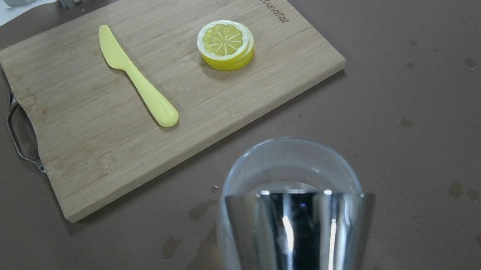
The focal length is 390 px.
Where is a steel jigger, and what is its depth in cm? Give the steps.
Pixel: (299, 238)
Edges: (239, 255), (361, 255)
Apparent size = 361 - 239 = 122 px
Real size ≈ 3.7 cm
Distance from the camera = focal length × real size / apparent size = 390 × 3.7 / 122 = 11.8 cm
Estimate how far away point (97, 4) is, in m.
0.502
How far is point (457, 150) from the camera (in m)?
0.399
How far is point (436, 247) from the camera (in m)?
0.350
